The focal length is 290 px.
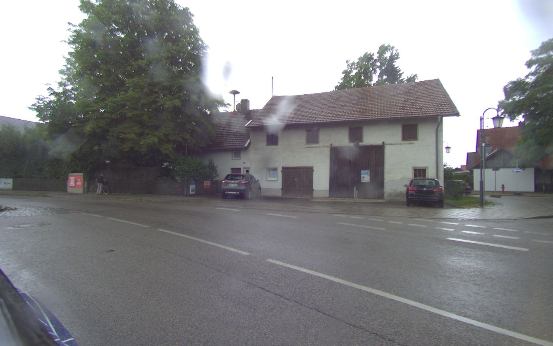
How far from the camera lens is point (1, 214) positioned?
11.2m

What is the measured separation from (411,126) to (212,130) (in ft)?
46.0

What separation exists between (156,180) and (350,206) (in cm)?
1360

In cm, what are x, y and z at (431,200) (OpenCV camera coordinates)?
(765, 132, 1382)

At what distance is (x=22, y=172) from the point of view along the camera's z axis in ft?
84.4

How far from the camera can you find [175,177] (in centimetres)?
1888

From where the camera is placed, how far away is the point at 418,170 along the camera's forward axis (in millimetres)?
18550

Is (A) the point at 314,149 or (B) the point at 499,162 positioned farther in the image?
(B) the point at 499,162

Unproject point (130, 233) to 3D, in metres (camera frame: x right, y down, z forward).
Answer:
(-8.67, 3.69, 17.62)

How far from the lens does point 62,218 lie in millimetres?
10034

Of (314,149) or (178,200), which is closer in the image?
(178,200)

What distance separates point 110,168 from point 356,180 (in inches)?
845

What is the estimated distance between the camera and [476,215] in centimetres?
1062

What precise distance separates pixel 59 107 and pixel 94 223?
39.7ft

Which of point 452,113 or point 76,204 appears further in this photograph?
point 452,113

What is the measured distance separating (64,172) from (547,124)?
4326 centimetres

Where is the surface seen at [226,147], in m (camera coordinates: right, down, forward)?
(-3.64, -1.87, 22.74)

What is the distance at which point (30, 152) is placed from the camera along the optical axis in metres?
25.0

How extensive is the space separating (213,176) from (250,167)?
9.74 feet

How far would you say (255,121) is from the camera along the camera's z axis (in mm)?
22766

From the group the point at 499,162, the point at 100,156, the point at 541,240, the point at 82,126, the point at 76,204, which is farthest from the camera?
the point at 499,162

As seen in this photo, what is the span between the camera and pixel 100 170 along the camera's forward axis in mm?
22320

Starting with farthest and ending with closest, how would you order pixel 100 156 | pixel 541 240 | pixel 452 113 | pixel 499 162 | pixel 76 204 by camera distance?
pixel 499 162 → pixel 100 156 → pixel 452 113 → pixel 76 204 → pixel 541 240
